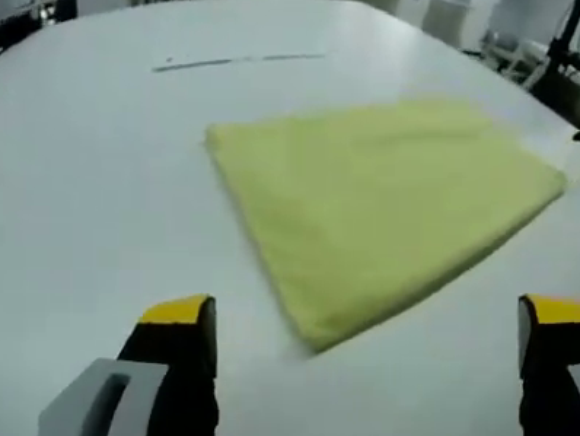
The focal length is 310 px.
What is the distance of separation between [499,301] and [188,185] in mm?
262

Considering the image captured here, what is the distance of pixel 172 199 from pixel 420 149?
25.3 cm

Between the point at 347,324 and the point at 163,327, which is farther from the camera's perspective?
the point at 347,324

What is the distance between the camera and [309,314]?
0.608 ft

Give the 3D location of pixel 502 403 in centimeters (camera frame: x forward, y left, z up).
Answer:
(13.6, -12.0, -12.6)

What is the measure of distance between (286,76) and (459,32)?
382.5 cm

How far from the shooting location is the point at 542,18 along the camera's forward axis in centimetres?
243.7

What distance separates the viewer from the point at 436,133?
0.333 metres

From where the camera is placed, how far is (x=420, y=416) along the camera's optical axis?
140 mm

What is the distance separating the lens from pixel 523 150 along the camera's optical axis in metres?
0.331

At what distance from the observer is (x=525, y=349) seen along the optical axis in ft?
0.223

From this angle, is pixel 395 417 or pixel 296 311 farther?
pixel 296 311

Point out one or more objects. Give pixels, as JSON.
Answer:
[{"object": "white table", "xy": [47, 191]}]

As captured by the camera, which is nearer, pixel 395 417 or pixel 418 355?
pixel 395 417

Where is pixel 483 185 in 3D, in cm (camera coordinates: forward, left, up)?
(27.5, -19.9, 2.9)

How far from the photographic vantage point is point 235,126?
313mm

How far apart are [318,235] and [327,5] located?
3.109ft

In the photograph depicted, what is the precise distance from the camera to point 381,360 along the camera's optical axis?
0.165 metres
